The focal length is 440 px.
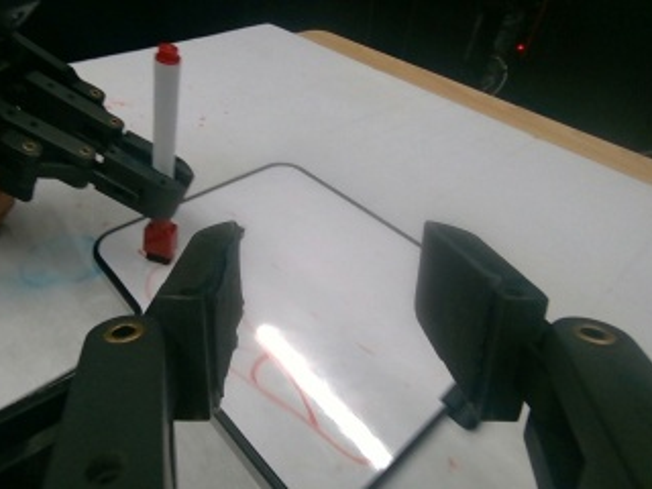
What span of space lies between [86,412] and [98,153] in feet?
0.644

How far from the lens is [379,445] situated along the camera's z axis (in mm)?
183

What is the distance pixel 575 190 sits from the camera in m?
0.357

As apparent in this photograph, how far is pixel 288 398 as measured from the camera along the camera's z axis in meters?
0.194

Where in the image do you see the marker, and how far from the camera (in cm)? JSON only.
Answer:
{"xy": [166, 100], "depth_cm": 18.3}

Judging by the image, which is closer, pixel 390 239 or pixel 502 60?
pixel 390 239

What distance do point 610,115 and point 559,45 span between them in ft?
1.020

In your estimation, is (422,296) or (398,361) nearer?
(422,296)

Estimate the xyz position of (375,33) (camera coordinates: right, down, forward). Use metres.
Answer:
(0.150, -0.643, 1.360)

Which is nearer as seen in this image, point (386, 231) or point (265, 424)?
point (265, 424)

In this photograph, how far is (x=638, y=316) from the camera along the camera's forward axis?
0.858 ft

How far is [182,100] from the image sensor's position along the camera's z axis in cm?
41.2

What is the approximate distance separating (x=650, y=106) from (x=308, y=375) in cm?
167.8

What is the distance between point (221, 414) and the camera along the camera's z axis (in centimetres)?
18.4

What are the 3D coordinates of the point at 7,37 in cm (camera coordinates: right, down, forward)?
(-14.7, -9.5, 19.2)

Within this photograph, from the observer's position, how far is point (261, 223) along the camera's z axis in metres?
0.284

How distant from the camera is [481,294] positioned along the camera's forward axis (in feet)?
0.263

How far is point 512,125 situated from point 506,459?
36.9cm
